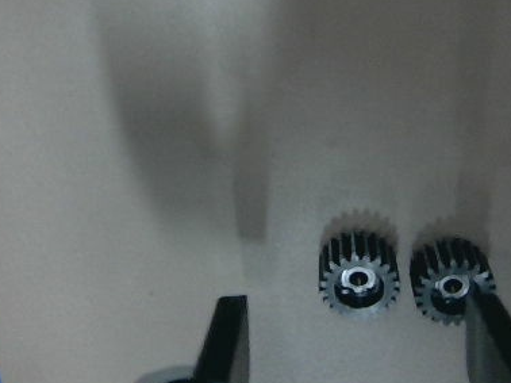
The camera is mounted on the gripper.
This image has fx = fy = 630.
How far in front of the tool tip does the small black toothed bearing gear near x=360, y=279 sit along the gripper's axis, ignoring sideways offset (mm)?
roughly 13 mm
